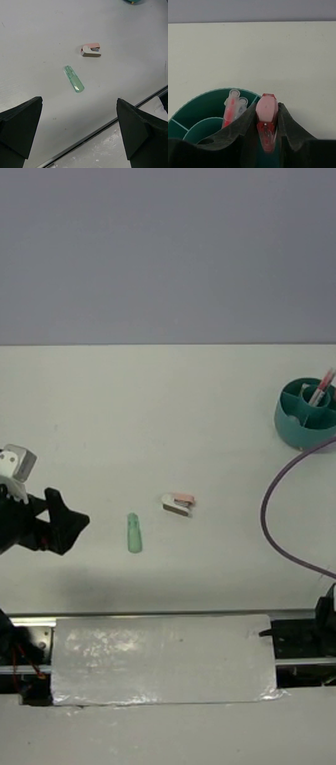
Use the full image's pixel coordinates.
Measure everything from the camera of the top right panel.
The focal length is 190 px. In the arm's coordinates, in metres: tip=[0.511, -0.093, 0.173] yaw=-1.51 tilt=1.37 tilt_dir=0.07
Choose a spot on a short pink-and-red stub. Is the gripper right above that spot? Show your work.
Short pink-and-red stub: at (267, 113)
Going straight down, the gripper lands at: (267, 107)
Error right in the picture ≈ 0.003 m
Error up in the picture ≈ -0.013 m
Picture right, in the arm's axes = (cos(yaw), sin(yaw)) = (cos(-1.51), sin(-1.51)) = (0.061, -0.998)
Picture up, in the arm's axes = (-sin(yaw), cos(yaw)) = (0.998, 0.061)
Move = error right · picture right + error up · picture up = 0.003 · (0.061, -0.998) + (-0.013) · (0.998, 0.061) = (-0.013, -0.004) m
Target = tip + move = (0.511, -0.093) + (-0.013, -0.004) = (0.498, -0.097) m
Distance to move = √((-0.013)² + (-0.004)²) = 0.014 m
Lined up (within 0.02 m)? 0.014 < 0.02, so yes
